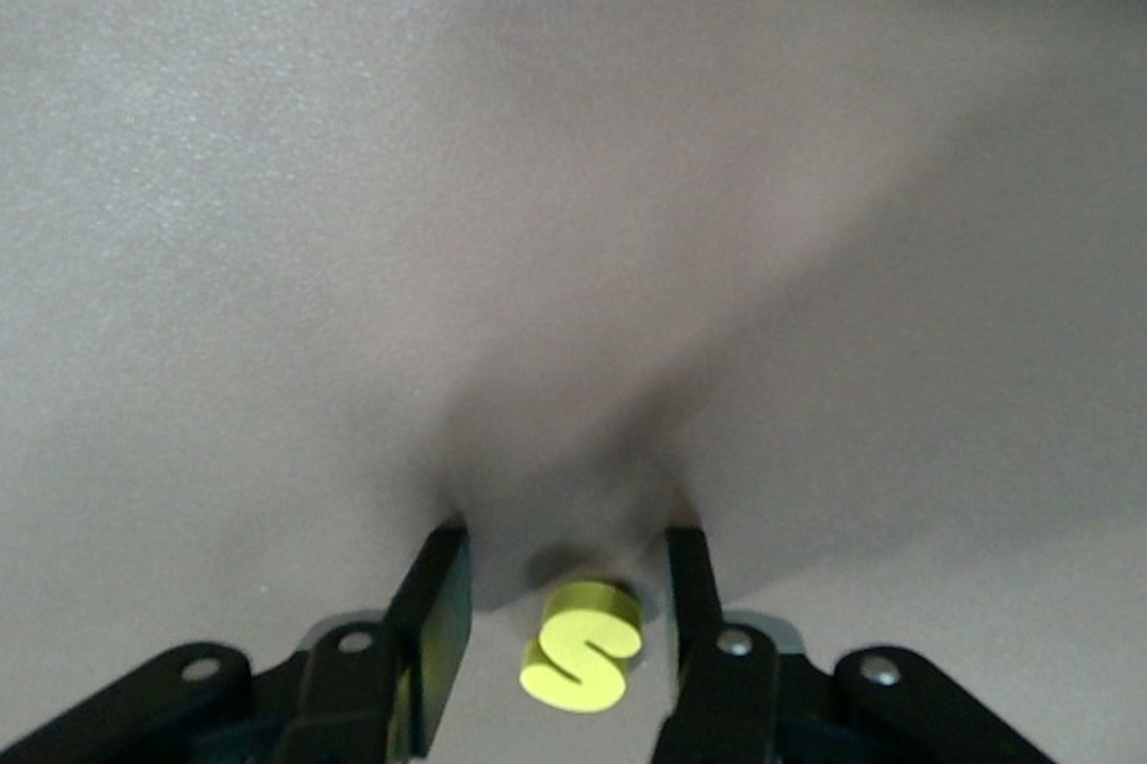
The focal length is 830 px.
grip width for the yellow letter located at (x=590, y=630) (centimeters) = 2
